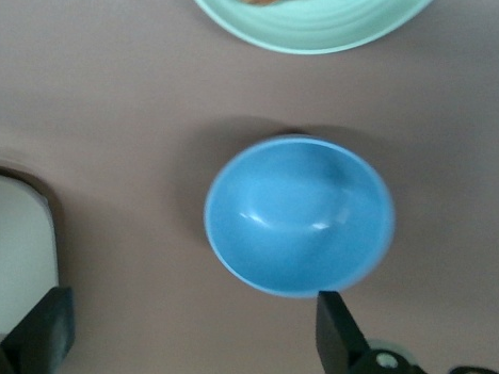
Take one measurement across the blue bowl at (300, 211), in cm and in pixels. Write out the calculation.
True span ≈ 13.7 cm
Edges: (205, 216), (393, 216)
Apparent span = 393 − 205 = 188 px
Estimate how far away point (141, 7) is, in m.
0.308
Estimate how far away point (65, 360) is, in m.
0.458
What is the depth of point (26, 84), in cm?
33.9
